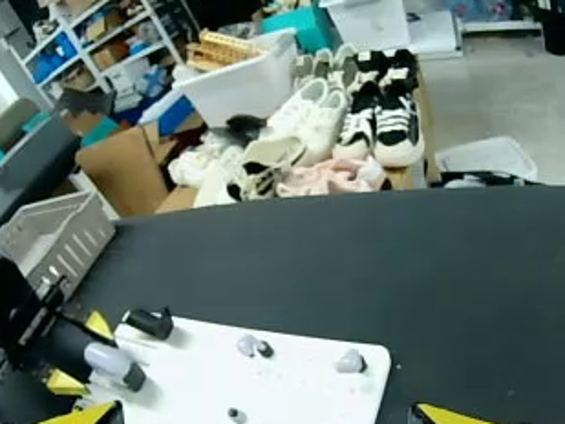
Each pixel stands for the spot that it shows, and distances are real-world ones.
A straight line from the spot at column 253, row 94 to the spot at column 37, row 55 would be 425 centimetres long.
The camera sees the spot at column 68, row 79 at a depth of 403 centimetres.
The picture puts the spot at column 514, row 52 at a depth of 223 centimetres.
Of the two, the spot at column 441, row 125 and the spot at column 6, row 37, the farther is the spot at column 6, row 37.
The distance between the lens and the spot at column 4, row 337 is 30 centimetres.
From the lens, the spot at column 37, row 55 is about 385 centimetres away.
